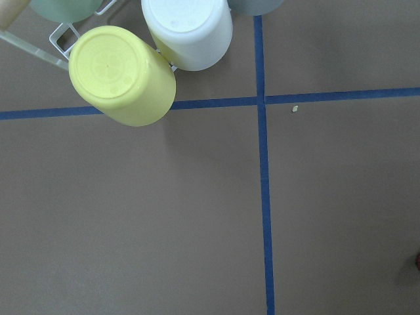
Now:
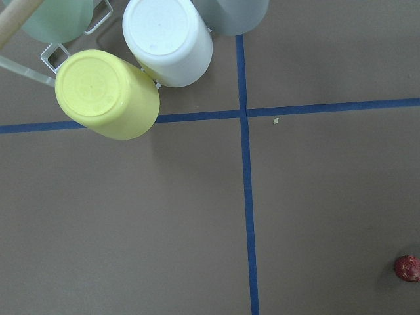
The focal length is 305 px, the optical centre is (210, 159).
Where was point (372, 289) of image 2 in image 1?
[392, 284]
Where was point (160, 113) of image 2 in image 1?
[175, 99]
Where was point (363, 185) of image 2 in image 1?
[385, 176]
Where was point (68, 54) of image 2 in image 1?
[78, 36]
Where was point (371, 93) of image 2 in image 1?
[396, 80]
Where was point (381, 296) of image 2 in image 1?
[401, 292]
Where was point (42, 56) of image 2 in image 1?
[51, 38]
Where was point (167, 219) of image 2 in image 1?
[180, 209]
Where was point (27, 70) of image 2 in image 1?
[37, 50]
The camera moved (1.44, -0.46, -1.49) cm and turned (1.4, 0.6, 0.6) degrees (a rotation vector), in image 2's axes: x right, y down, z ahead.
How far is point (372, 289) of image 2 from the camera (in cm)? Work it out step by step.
Match in image 1: (392, 284)
Lens distortion: small
Without the rotation = (392, 284) rotated by (-1.4, -0.6, -0.6) degrees = (391, 290)
Parallax in x = 391 - 372 = 19 px
Pixels from centre = 391 - 210 = 181 px
Depth = (focal length * move right - pixels from centre * move ahead) / parallax = (305 * 1.44 - 181 * (-1.49)) / 19 = (439.2 - (-269.69)) / 19 = 708.89 / 19 = 37.3 cm
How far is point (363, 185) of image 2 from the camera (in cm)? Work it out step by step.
Match in image 1: (385, 176)
Lens distortion: small
Without the rotation = (385, 176) rotated by (-1.4, -0.6, -0.6) degrees = (381, 182)
Parallax in x = 381 - 363 = 18 px
Pixels from centre = 381 - 210 = 171 px
Depth = (focal length * move right - pixels from centre * move ahead) / parallax = (305 * 1.44 - 171 * (-1.49)) / 18 = (439.2 - (-254.79)) / 18 = 693.99 / 18 = 38.6 cm
